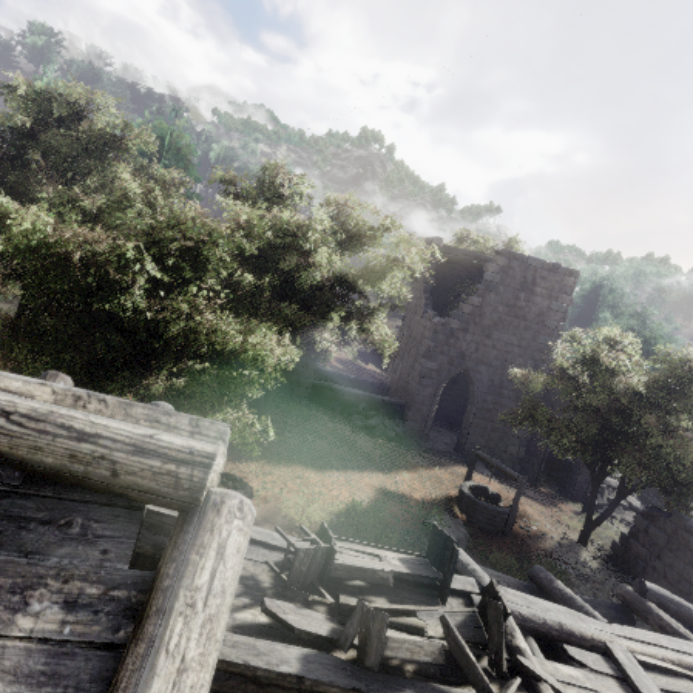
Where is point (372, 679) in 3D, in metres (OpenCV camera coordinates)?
(0.33, 3.97, 6.23)

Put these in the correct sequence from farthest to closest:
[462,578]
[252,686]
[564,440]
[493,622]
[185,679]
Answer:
[564,440] > [462,578] > [493,622] > [252,686] > [185,679]

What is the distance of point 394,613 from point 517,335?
1752 centimetres

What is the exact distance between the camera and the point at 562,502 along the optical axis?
23940 millimetres

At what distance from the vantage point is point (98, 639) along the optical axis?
2.74 m

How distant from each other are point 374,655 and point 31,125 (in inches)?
664

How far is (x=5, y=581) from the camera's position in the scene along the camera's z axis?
2776 millimetres

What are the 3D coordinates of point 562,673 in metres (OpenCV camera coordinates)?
(3.26, 4.88, 7.72)

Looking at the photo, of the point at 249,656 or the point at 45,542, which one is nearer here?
the point at 45,542

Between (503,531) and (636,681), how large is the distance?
8.51 meters

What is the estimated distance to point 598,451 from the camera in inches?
642

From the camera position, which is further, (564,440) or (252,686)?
(564,440)

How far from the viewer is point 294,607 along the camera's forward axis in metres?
6.85

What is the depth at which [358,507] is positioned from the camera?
13663mm

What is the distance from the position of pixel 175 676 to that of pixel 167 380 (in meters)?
8.34

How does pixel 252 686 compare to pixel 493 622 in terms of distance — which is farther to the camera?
pixel 493 622

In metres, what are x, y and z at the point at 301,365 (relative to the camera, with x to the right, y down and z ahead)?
(-1.93, 0.75, 21.82)

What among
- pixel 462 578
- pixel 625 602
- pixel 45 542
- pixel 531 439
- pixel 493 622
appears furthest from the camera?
pixel 531 439

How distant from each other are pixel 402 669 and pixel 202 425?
4.90 m

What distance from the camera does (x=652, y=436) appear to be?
48.0 ft

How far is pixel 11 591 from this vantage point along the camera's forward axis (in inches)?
108

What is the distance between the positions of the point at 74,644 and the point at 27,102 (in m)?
17.9

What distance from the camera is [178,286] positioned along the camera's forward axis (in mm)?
10606
